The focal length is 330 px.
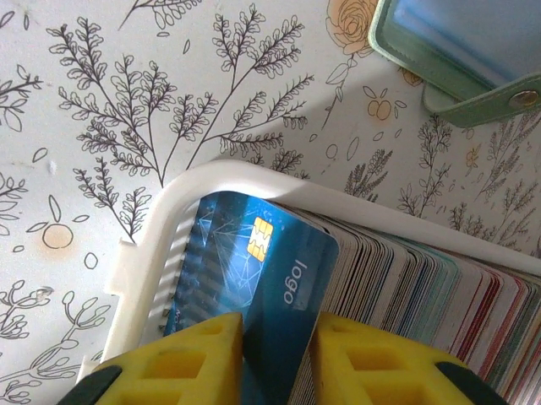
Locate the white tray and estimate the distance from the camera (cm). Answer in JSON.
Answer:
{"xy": [170, 219], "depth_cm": 8.4}

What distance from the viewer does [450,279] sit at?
0.373 ft

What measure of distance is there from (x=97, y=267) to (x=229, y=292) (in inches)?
2.16

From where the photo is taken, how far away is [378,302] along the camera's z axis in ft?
0.330

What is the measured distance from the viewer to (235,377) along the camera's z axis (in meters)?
0.071

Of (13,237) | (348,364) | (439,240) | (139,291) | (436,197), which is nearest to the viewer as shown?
(348,364)

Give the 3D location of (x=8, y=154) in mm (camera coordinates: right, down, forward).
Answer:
(-80, -14, 99)

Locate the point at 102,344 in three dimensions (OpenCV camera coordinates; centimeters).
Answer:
(-6.7, 5.6, 12.8)

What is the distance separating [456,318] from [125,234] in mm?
127

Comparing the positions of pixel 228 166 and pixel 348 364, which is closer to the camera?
pixel 348 364

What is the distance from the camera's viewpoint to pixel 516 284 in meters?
0.135

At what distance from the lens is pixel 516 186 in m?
0.212

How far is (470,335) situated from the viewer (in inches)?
5.12

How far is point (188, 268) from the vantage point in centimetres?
12.4

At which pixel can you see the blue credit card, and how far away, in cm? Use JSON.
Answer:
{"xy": [254, 262], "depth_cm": 8.9}

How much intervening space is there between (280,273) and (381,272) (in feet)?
0.114

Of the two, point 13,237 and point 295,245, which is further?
point 13,237

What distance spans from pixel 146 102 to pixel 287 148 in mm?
56

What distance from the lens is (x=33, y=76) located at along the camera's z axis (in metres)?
0.096
